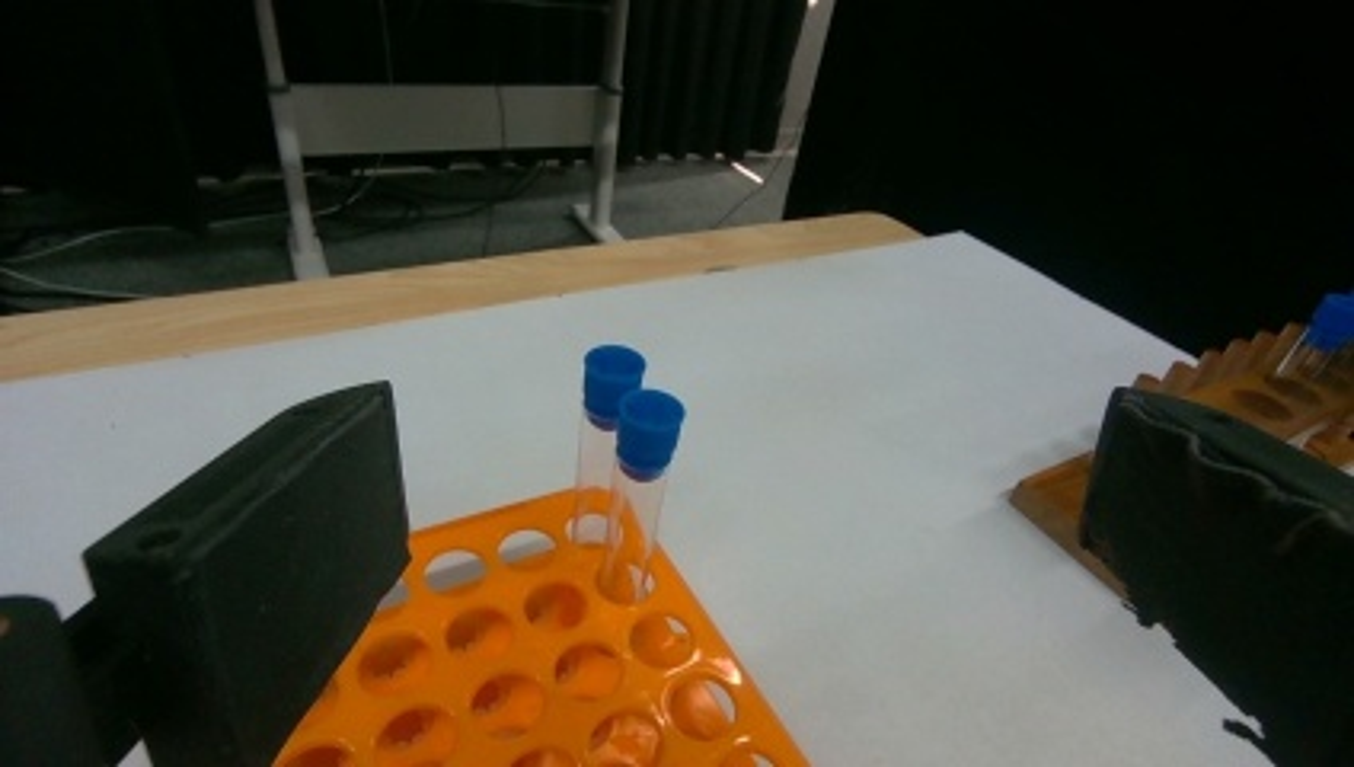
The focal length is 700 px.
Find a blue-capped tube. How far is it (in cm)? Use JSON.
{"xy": [649, 407], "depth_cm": 17.3}
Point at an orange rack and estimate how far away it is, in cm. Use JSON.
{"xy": [509, 672], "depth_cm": 18.3}
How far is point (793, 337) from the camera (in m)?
0.440
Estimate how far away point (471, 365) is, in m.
0.366
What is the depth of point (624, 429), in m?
0.170
